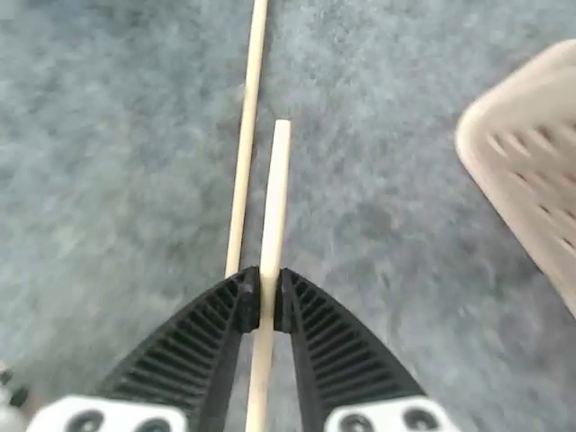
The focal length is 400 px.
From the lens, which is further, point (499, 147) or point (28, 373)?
point (28, 373)

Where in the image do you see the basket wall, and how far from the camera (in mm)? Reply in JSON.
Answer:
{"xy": [532, 170], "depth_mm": 147}

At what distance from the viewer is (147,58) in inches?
7.36

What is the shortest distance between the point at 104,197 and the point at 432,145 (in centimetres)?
15.5

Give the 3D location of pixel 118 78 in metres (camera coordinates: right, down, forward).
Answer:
(-0.083, -0.064, 0.188)

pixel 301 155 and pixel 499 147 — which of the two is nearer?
pixel 499 147

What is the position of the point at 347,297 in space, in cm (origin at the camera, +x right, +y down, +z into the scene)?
(2.4, 3.9, 19.5)

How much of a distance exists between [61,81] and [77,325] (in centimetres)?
11.7

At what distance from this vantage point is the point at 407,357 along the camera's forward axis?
197 millimetres

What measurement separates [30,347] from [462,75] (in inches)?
9.58

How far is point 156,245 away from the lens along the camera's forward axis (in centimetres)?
19.5

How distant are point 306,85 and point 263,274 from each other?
0.313 ft

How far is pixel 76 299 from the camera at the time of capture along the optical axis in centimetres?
19.9

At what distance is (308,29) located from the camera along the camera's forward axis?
18.3 centimetres

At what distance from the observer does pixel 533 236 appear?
180 millimetres

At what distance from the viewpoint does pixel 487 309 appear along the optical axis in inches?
7.59

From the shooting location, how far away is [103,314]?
199 mm

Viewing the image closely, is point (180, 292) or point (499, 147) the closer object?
point (499, 147)
